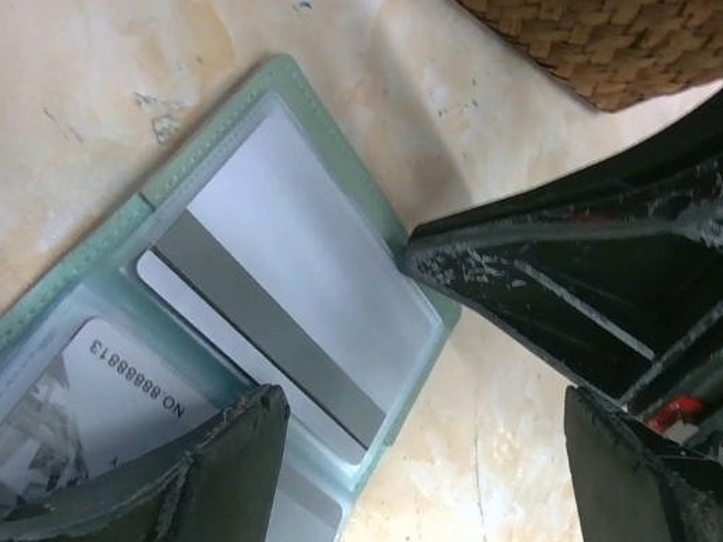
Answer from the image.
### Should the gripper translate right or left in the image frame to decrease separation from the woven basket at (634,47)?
right

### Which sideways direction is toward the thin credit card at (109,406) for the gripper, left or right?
left

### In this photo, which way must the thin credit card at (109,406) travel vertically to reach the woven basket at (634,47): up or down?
up

